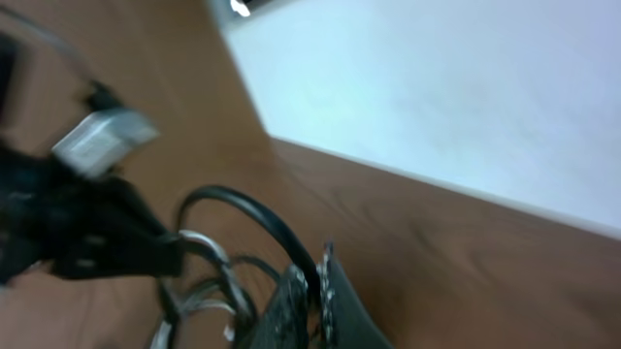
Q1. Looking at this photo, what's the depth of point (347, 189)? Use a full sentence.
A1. The distance from the camera to point (347, 189) is 63.1 cm.

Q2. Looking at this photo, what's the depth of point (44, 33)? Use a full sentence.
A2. The distance from the camera to point (44, 33) is 74.1 cm.

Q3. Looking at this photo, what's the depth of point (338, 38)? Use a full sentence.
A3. The distance from the camera to point (338, 38) is 56.4 cm.

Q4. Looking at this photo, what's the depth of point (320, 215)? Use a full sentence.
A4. The distance from the camera to point (320, 215) is 58.2 cm.

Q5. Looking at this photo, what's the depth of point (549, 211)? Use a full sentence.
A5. The distance from the camera to point (549, 211) is 39.9 cm.

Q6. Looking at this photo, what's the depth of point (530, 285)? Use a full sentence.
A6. The distance from the camera to point (530, 285) is 33.9 cm.

